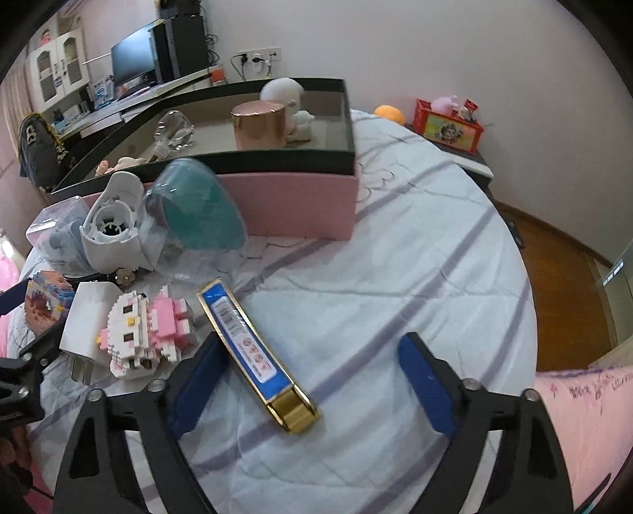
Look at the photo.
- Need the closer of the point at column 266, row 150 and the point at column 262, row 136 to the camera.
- the point at column 266, row 150
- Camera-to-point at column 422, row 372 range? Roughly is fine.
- 8 cm
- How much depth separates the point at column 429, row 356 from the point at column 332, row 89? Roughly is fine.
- 16 cm
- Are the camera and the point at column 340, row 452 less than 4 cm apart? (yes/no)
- no
